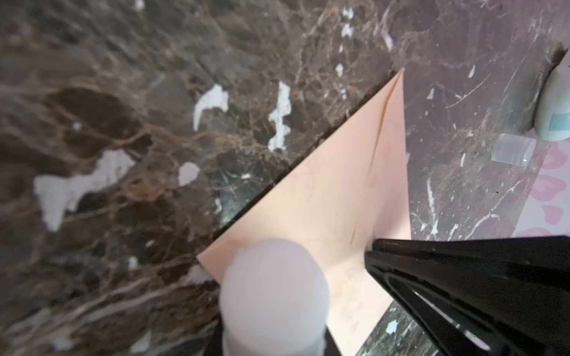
1. camera to pixel (514,1) longer than camera to pixel (484,158)? Yes or no?
No.
2. Range to pixel (485,4)?
Around 15.3 centimeters.
3. Say the depth of pixel (330,110).
9.7 centimeters, roughly.
4. Figure out whether pixel (303,131) or pixel (210,85) is nearer the camera.
Going with pixel (210,85).
5. Estimate depth: pixel (27,138).
Approximately 4.5 centimeters.
